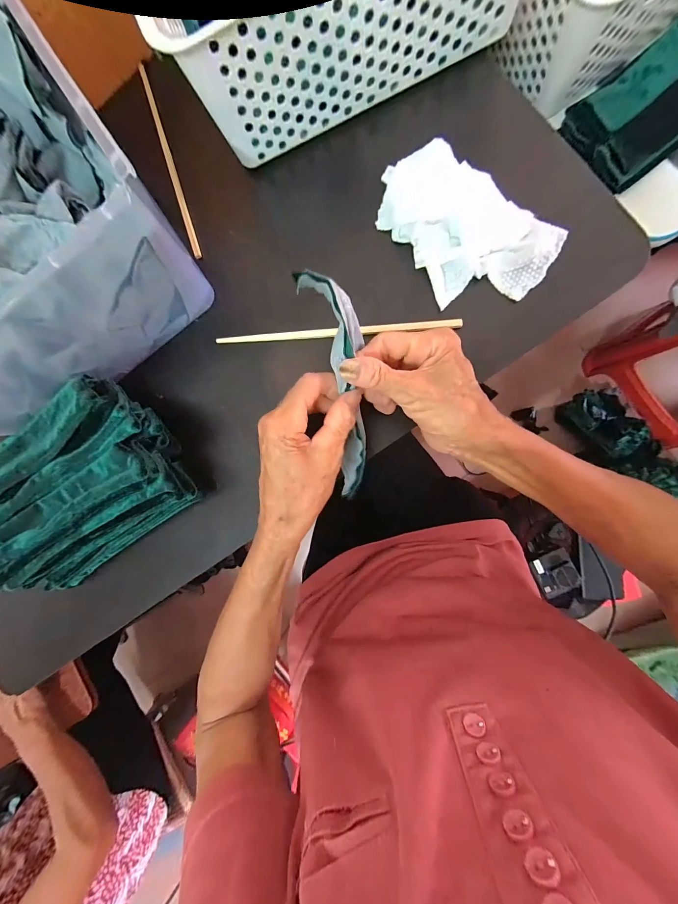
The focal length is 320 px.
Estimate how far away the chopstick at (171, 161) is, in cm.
33.8
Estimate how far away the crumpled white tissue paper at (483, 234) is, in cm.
28.0
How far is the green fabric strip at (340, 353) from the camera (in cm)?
23.9
